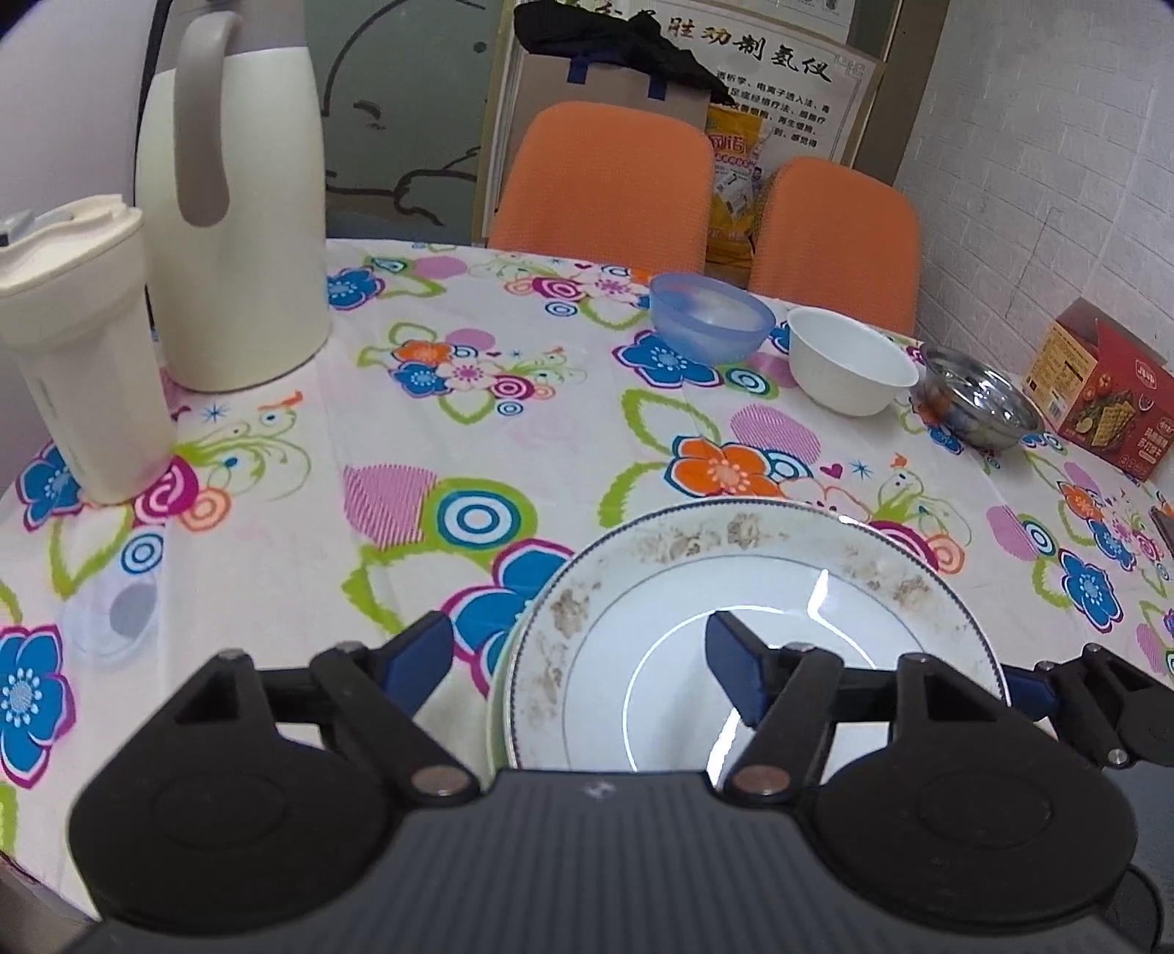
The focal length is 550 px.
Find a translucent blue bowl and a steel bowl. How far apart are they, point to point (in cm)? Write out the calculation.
Translucent blue bowl: pixel (703, 332), depth ~ 36.8 cm
Steel bowl: pixel (955, 405), depth ~ 40.1 cm
Difference across the image ~ 23.8 cm
Depth difference = 40.1 - 36.8 = 3.3 cm
Distance = sqrt(difference across the image**2 + depth difference**2) = sqrt(23.8**2 + 3.3**2) = 24.0 cm
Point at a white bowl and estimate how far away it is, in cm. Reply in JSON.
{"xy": [858, 352], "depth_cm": 43.1}
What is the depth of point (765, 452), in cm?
34.0
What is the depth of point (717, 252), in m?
1.246
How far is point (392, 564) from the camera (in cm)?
22.5
